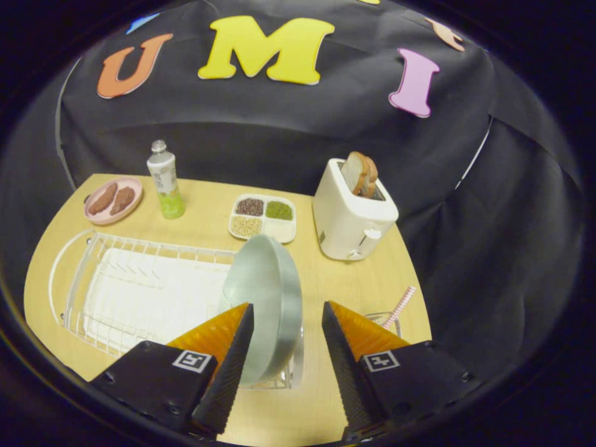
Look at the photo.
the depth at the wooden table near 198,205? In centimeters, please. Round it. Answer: 51 cm
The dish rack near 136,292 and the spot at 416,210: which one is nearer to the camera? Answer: The dish rack near 136,292
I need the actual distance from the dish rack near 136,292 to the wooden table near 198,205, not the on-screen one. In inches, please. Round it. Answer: 13 in
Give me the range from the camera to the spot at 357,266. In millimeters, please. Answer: 472 mm
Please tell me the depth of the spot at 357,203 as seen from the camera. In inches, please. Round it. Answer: 15 in
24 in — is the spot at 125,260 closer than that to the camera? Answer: Yes
